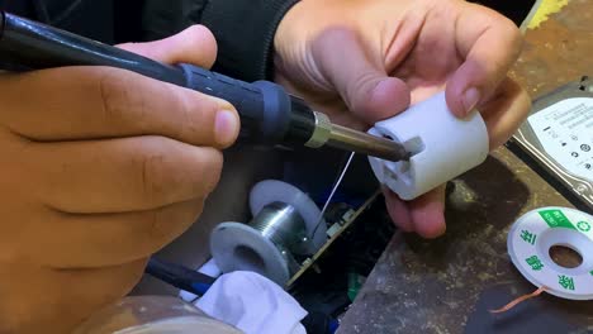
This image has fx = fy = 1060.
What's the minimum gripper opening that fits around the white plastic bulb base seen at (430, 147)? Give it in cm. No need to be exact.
3 cm.

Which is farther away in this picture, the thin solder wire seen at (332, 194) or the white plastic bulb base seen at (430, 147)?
The thin solder wire.

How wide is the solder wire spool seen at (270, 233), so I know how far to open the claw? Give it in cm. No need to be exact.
5 cm.

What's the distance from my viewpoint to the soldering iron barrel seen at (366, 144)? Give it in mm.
389 mm.

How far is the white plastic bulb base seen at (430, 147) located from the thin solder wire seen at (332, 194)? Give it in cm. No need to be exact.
8 cm.

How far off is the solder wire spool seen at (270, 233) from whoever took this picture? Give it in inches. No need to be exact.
19 in.

